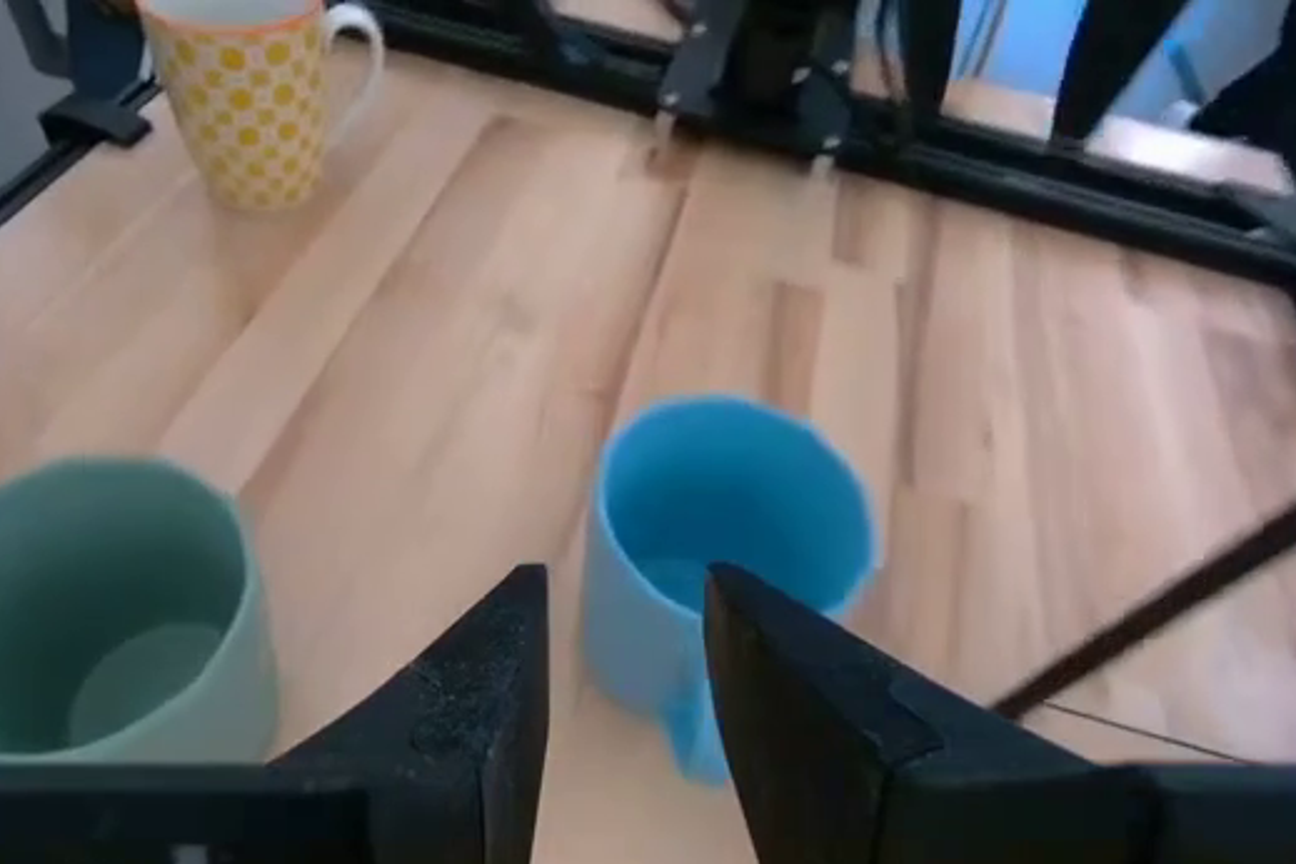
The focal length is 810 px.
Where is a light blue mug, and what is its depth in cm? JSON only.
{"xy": [727, 488], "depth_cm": 30.1}
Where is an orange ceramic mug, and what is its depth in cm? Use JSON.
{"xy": [240, 48], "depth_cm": 36.5}
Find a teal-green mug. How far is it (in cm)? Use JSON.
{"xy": [73, 635], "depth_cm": 26.6}
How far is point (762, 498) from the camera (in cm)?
29.5
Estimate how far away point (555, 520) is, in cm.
34.8
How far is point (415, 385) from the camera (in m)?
0.38
